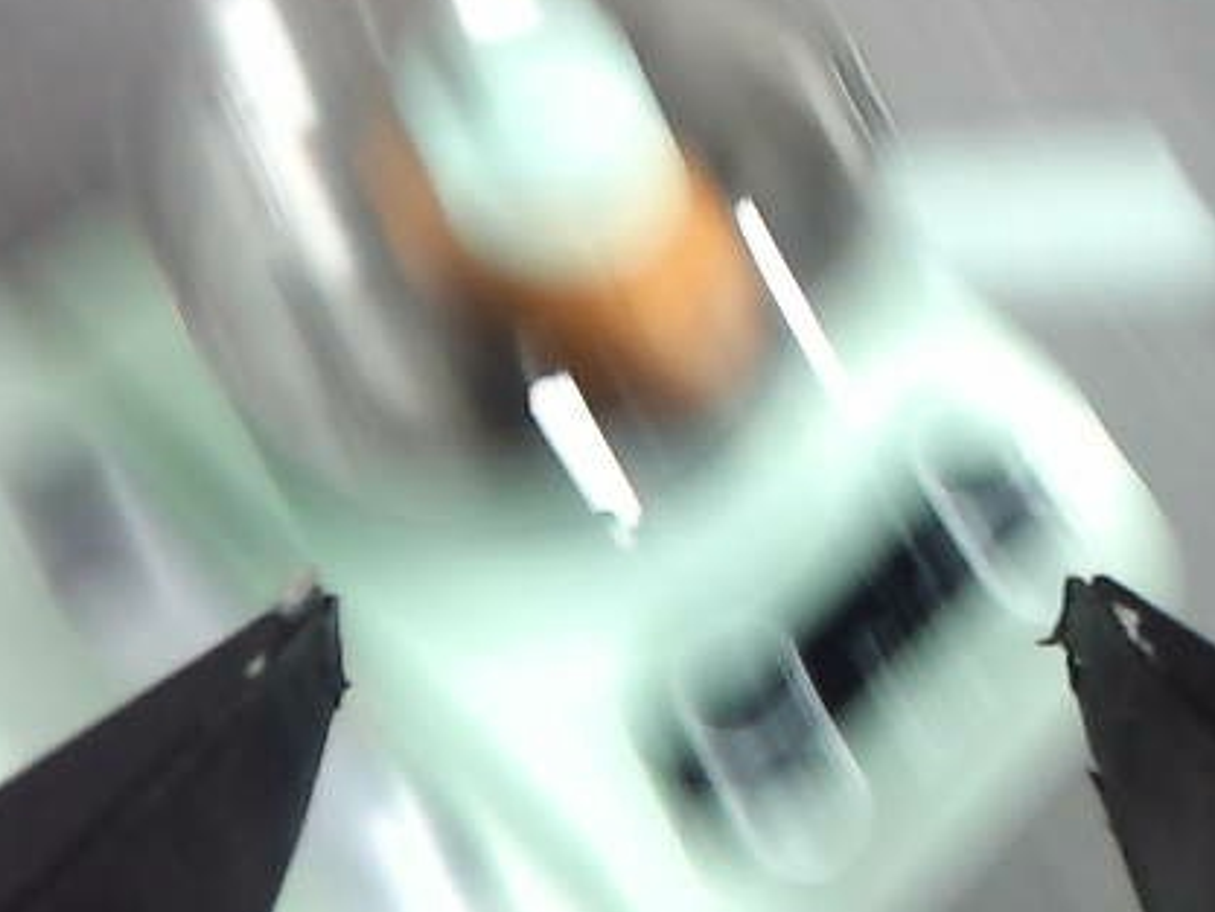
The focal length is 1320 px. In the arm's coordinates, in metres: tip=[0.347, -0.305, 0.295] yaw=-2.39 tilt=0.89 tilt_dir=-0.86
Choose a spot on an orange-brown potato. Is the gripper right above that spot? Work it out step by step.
Orange-brown potato: pixel (627, 284)
Spot straight below the gripper: (670, 899)
Error right in the image ~ -0.011 m
Error up in the image ~ 0.109 m
Image right, in the arm's axes = (cos(yaw), sin(yaw)) = (cos(-2.39), sin(-2.39)) = (-0.731, -0.683)
Image up, in the arm's axes = (-sin(yaw), cos(yaw)) = (0.683, -0.731)
Move = error right * image right + error up * image up = -0.011 * (-0.731, -0.683) + 0.109 * (0.683, -0.731) = (0.082, -0.072) m
Goal = tip + move = (0.347, -0.305) + (0.082, -0.072) = (0.429, -0.377) m
Distance to move = sqrt(0.082**2 + (-0.072)**2) = 0.109 m
Lined up (within 0.02 m)? 0.109 >= 0.02, so no
